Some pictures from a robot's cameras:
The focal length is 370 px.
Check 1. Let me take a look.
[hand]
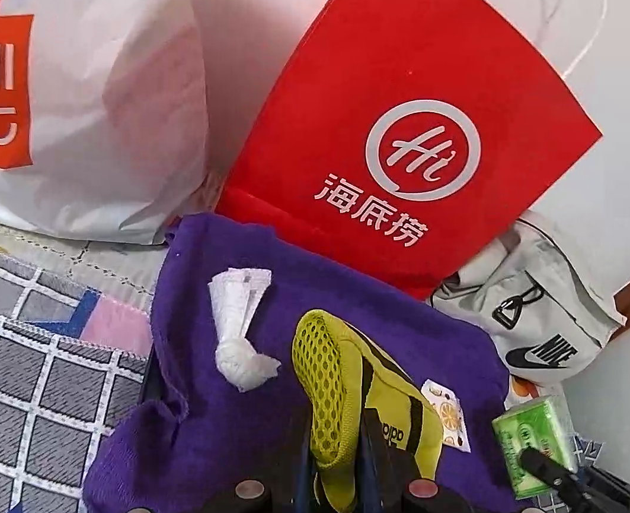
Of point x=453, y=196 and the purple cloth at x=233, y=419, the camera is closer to the purple cloth at x=233, y=419.
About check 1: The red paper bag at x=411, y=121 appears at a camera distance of 0.238 metres.
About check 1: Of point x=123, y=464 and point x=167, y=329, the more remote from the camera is point x=167, y=329.
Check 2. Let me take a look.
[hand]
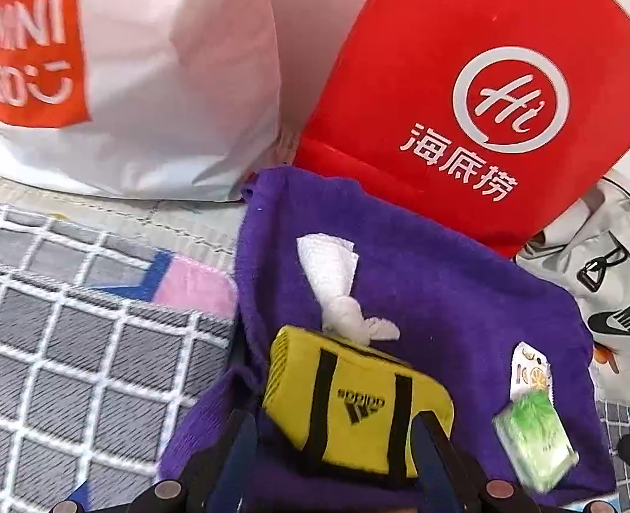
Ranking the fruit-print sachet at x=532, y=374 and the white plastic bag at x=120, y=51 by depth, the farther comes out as the fruit-print sachet.
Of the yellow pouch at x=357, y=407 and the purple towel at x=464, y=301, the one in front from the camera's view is the yellow pouch.
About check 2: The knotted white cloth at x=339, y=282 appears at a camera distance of 0.230 metres.
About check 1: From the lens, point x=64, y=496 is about 0.125 metres away.
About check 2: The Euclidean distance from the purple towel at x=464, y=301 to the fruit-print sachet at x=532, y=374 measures 0.096 metres.
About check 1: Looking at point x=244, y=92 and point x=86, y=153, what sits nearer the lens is point x=86, y=153.
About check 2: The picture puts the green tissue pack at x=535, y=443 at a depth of 0.205 metres.
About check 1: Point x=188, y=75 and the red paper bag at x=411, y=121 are 0.148 metres apart.
